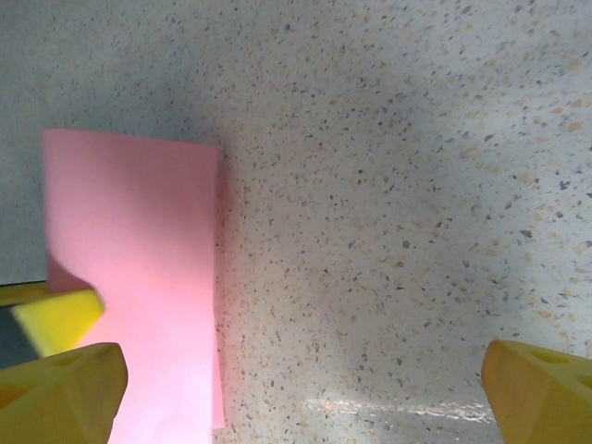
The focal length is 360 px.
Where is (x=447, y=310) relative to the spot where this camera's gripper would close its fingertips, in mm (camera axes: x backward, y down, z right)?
(-72, 4, 67)

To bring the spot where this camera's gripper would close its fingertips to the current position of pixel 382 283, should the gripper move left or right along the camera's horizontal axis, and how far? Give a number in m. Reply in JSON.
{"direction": "right", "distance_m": 0.041}

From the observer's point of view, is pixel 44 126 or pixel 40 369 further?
pixel 44 126

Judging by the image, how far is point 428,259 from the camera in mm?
170

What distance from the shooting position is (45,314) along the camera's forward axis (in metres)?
0.167

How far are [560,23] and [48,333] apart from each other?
25.6 centimetres

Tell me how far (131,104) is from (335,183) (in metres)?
0.205

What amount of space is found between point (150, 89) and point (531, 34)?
25.7cm

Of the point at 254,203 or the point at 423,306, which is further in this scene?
the point at 254,203

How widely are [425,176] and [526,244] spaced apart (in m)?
0.051

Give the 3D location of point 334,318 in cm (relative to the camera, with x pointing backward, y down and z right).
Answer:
(-19.7, 5.0, 2.0)

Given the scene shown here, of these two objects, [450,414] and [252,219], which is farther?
[252,219]

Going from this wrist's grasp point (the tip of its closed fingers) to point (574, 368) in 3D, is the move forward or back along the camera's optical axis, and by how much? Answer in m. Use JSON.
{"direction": "back", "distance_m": 0.020}

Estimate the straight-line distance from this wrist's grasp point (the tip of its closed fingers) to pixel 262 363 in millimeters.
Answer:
142

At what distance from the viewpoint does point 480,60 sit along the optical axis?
15.8 centimetres

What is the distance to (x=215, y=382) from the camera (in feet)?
0.795

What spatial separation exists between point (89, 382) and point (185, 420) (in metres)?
0.186

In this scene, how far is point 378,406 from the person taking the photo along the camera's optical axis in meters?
0.183

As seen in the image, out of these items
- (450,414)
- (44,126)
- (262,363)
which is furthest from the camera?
(44,126)

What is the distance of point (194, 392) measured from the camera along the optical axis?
9.30 inches

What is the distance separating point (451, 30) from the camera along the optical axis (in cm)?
16.4

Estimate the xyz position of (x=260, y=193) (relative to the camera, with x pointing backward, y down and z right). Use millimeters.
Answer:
(-225, -20, -23)

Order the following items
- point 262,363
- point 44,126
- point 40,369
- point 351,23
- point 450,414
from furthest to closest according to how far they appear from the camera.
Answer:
point 44,126, point 262,363, point 351,23, point 450,414, point 40,369

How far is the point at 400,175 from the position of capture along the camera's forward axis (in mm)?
177

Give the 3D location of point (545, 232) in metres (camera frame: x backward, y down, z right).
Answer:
(-0.145, 0.003, 0.100)

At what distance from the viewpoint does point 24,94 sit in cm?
41.8

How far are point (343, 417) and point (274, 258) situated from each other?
95mm
